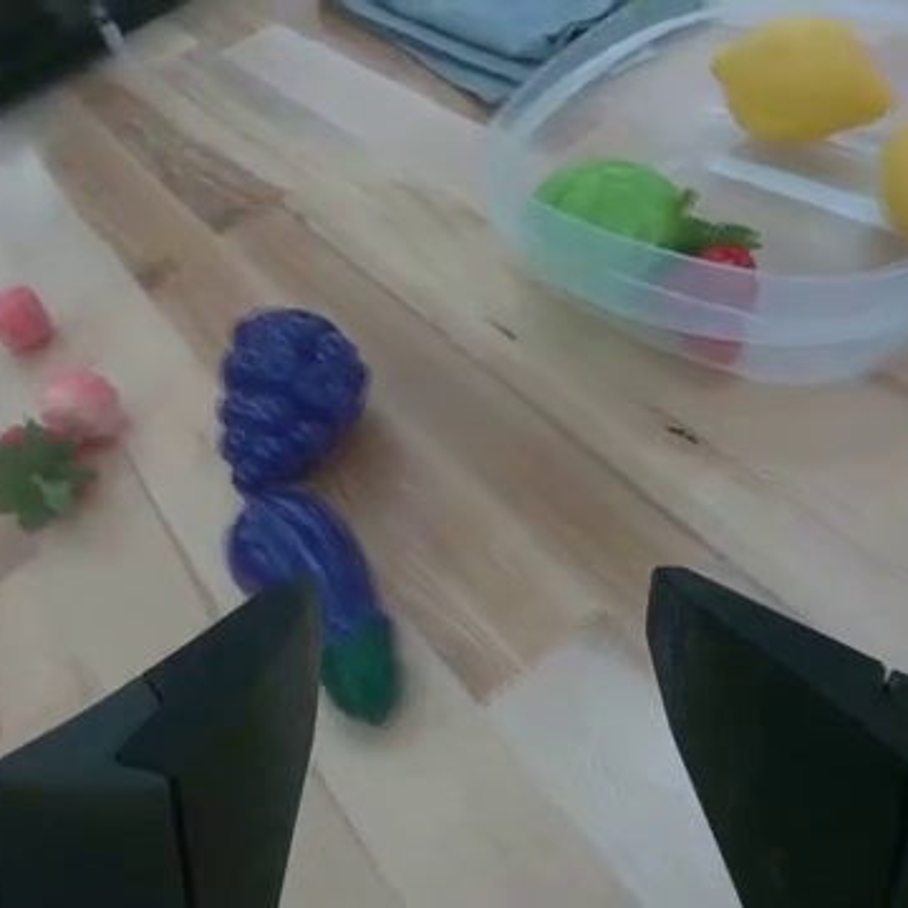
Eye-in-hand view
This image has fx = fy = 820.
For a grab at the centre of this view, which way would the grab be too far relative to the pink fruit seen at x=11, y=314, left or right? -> right
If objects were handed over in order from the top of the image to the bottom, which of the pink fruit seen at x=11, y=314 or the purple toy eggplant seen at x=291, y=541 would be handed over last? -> the purple toy eggplant
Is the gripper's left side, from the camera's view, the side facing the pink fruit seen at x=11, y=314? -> yes
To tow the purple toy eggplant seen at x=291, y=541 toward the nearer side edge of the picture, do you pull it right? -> no
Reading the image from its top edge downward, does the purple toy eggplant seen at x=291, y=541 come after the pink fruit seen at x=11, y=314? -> yes
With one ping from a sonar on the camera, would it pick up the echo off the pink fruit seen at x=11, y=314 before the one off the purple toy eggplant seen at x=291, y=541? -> no
